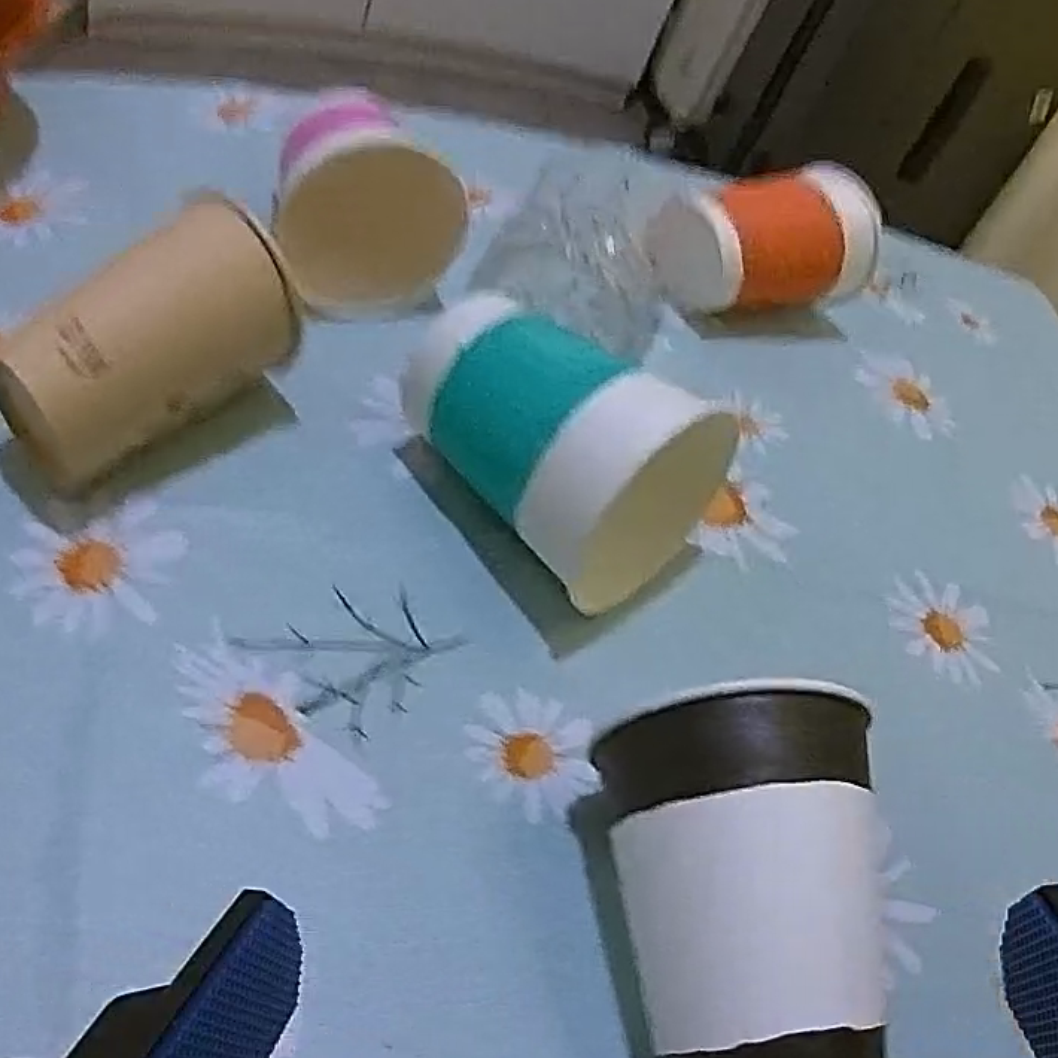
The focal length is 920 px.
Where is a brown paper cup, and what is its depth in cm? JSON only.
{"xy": [192, 313], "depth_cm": 23.3}
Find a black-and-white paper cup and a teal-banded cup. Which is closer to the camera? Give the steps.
Black-and-white paper cup: at (739, 797), depth ≈ 20.0 cm
Teal-banded cup: at (590, 455), depth ≈ 24.7 cm
Comparison: 20.0 < 24.7
Answer: black-and-white paper cup
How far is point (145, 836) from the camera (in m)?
0.20
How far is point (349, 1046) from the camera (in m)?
0.20
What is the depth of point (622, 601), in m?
0.30
